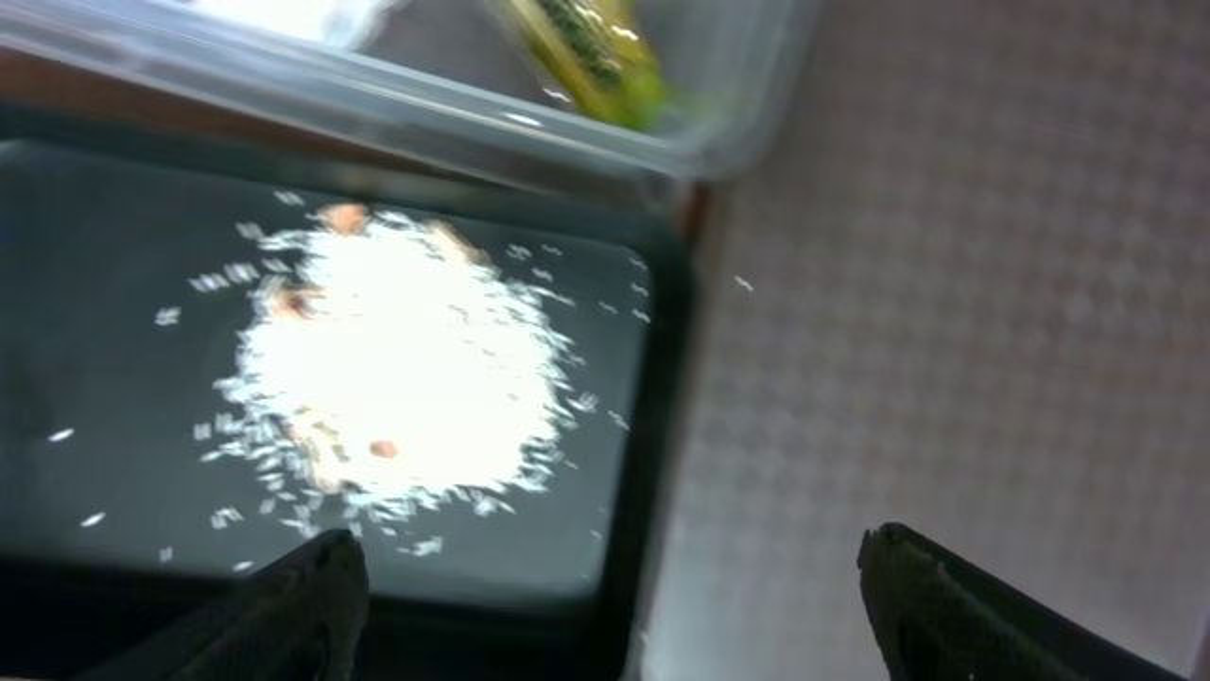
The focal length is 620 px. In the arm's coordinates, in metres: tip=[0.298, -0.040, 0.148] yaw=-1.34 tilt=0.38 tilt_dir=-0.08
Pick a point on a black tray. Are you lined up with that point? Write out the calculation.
Black tray: at (127, 199)
Where the gripper would land: (561, 387)
Error right in the picture ≈ -0.159 m
Error up in the picture ≈ 0.072 m
Picture right, in the arm's axes = (cos(yaw), sin(yaw)) = (cos(-1.34), sin(-1.34)) = (0.229, -0.973)
Picture up, in the arm's axes = (-sin(yaw), cos(yaw)) = (0.973, 0.229)
Move = error right * picture right + error up * picture up = -0.159 * (0.229, -0.973) + 0.072 * (0.973, 0.229) = (0.034, 0.171) m
Goal = tip + move = (0.298, -0.040) + (0.034, 0.171) = (0.332, 0.131) m
Length of the move = sqrt(0.034^2 + 0.171^2) = 0.174 m
Lined up (within 0.02 m)? 0.174 >= 0.02, so no
